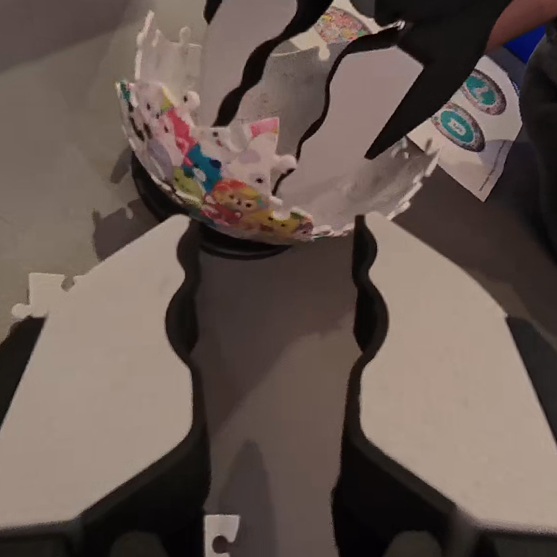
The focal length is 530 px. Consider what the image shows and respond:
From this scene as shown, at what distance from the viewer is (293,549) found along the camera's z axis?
0.641ft

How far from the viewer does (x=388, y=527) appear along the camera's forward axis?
0.240 feet

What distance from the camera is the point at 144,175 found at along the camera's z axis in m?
0.23

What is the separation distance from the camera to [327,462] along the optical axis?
215mm

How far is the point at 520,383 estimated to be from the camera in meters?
0.08

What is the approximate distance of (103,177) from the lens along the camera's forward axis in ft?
0.76

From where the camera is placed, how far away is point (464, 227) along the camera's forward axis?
0.31 metres

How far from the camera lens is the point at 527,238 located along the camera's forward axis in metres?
0.33

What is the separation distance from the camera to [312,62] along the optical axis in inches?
9.76
